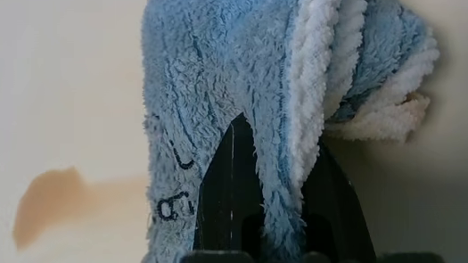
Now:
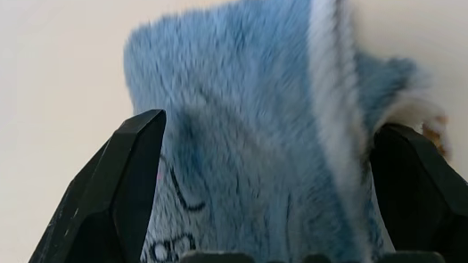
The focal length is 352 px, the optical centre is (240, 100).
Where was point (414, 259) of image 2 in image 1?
on the gripper
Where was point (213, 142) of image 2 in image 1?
moved
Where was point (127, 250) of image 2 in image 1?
on the gripper
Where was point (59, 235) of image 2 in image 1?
on the gripper
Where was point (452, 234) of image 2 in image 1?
on the gripper
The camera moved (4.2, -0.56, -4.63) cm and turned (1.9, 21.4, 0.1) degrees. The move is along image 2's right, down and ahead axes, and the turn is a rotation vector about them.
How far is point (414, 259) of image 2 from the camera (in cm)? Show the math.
In image 1: it moves with the camera, so can't triangulate
Depth ≈ 6.2 cm
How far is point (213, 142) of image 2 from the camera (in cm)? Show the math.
In image 1: it moved, so can't triangulate
Depth ≈ 12.6 cm
